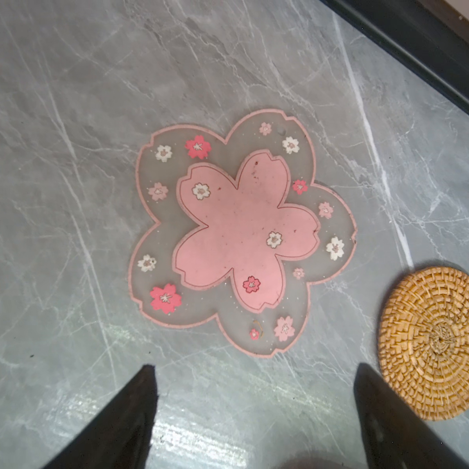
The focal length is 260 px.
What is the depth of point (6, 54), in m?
0.15
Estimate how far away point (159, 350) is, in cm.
16.3
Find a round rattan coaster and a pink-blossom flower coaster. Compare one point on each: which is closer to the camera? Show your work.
Round rattan coaster: pixel (437, 343), depth ≈ 19.9 cm
Pink-blossom flower coaster: pixel (243, 231), depth ≈ 17.5 cm
Compare the depths: 17.5 < 19.9
Closer to the camera: pink-blossom flower coaster
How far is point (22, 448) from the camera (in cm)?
14.6
